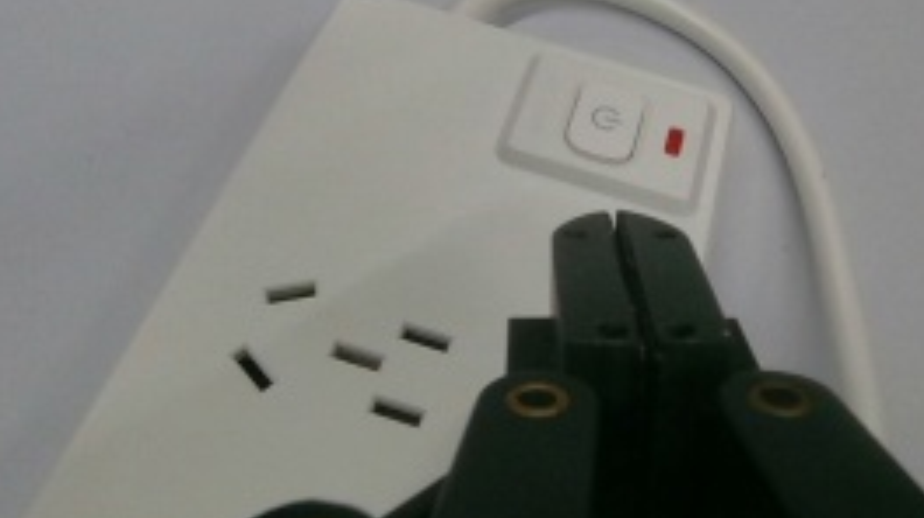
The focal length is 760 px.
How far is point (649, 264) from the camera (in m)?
0.093
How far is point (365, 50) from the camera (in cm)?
15.1
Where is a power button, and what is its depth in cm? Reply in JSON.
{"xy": [603, 124], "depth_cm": 14.6}
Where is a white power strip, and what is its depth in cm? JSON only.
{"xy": [456, 134], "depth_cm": 14.3}
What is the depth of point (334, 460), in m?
0.111
